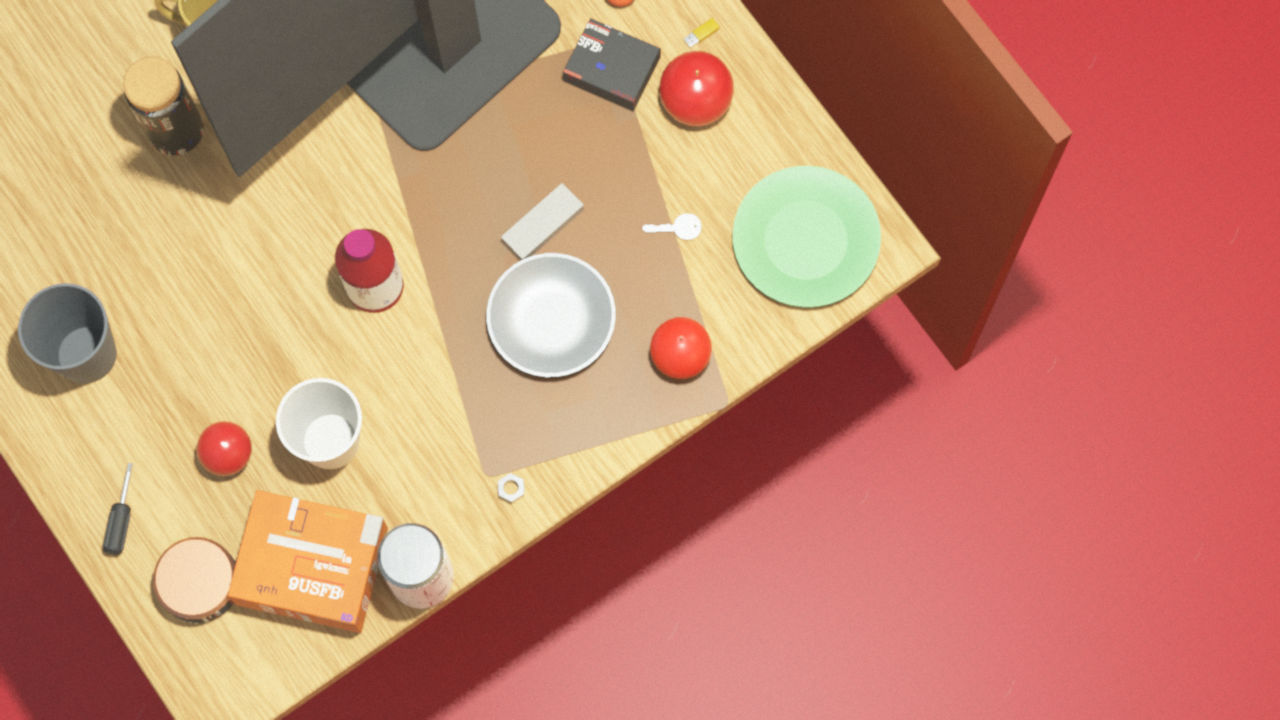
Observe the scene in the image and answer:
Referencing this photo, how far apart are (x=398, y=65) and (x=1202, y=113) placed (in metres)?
1.25

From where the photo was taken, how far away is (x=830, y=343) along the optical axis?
3.28 m

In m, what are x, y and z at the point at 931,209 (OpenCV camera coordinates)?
(0.348, -0.180, 2.935)

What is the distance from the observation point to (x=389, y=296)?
2.57 m

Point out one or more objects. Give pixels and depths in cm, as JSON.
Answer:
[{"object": "nut", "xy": [508, 480], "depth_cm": 254.3}, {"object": "ball", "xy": [224, 448], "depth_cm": 250.8}]

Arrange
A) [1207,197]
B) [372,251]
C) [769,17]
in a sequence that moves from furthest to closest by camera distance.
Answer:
[1207,197] > [769,17] > [372,251]

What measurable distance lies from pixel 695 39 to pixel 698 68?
0.298 feet

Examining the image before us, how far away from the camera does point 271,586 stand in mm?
2469

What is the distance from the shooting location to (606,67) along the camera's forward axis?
8.670ft

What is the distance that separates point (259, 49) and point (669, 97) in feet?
1.58

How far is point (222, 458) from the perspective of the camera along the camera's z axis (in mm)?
2510

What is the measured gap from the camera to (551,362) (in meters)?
2.58

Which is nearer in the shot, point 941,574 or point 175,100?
point 175,100

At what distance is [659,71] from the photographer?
2.67m

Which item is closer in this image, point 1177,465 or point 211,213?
point 211,213

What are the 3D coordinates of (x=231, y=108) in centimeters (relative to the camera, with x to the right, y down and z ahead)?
(-39.6, -24.4, 237.8)

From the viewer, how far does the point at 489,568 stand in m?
2.53

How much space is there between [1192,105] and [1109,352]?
14.79 inches
